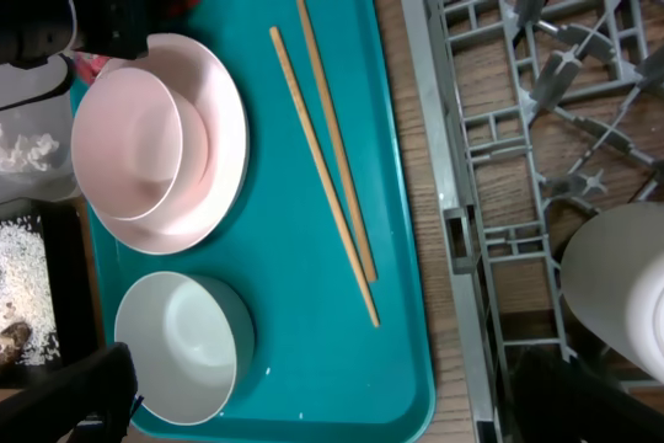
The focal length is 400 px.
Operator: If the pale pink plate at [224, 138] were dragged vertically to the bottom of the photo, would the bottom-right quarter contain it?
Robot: No.
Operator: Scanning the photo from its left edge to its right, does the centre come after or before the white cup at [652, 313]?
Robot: Before.
